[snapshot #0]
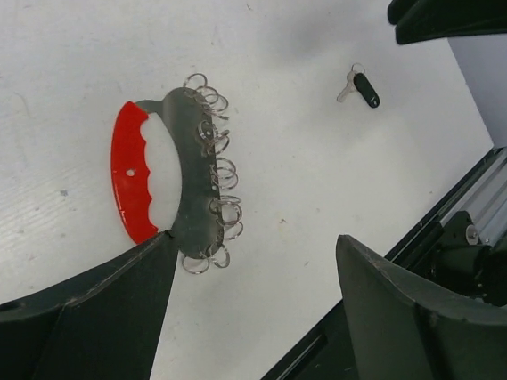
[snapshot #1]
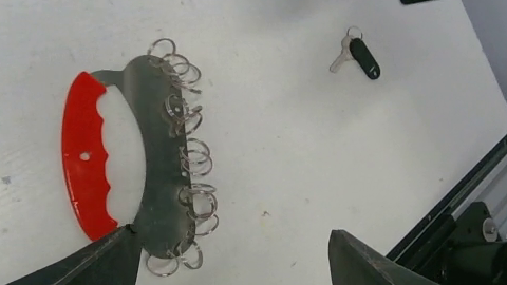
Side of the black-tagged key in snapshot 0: right.
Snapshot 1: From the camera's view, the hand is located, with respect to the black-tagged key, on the left.
